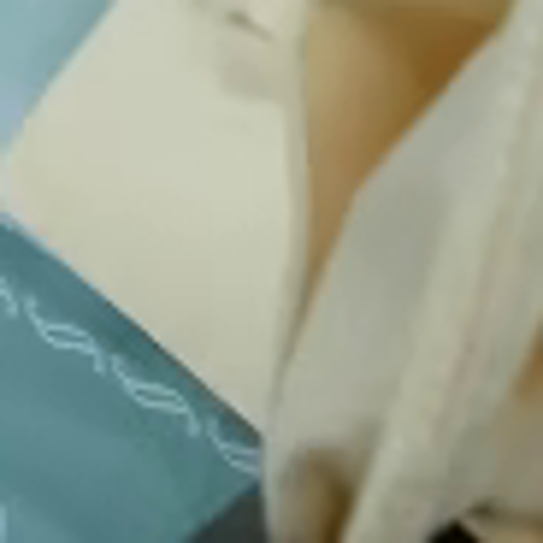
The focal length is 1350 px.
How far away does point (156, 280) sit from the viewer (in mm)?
384

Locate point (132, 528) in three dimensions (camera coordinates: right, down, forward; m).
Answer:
(-0.040, 0.074, 0.393)

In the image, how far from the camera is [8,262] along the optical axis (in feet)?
1.362

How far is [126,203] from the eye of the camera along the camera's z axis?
0.388 m

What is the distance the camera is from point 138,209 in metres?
0.386

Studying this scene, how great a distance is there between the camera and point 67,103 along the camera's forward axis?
1.307 feet

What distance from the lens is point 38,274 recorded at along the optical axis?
0.409 metres

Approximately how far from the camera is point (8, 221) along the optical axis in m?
0.415

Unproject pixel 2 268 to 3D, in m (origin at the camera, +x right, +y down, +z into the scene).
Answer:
(-0.082, -0.001, 0.416)

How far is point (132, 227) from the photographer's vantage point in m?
0.387

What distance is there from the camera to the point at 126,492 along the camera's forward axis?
1.292 ft
